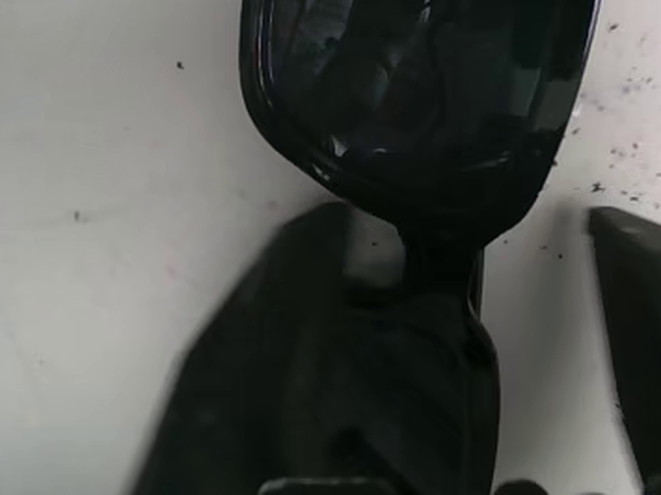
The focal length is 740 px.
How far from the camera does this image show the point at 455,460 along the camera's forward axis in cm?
13.1

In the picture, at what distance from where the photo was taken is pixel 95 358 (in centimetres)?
14.5

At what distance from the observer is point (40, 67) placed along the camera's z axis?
0.119 metres

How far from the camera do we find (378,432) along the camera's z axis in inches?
5.11

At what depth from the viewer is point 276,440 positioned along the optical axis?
0.274 ft

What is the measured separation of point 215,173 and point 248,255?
0.017 m

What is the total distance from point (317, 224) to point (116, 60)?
0.042 metres

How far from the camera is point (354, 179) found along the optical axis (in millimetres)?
116

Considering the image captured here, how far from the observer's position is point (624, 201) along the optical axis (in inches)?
5.49

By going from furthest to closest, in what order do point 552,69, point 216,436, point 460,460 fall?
point 460,460, point 552,69, point 216,436

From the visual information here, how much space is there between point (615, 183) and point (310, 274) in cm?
6.6

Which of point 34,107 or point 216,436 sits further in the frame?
point 34,107

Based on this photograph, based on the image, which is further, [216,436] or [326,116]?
[326,116]

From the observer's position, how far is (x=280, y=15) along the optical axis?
0.110m

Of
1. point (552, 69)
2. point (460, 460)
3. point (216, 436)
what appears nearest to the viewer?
point (216, 436)

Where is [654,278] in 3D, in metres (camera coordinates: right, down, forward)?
(0.045, 0.004, 0.100)

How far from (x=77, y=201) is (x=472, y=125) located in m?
0.069

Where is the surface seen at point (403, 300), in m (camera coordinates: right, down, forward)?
(0.013, 0.009, 0.129)

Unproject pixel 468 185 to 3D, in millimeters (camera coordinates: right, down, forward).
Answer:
(22, -10, 114)

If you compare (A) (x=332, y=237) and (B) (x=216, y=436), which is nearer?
(B) (x=216, y=436)

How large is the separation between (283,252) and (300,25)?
3.5 centimetres

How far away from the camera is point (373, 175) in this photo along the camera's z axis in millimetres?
116
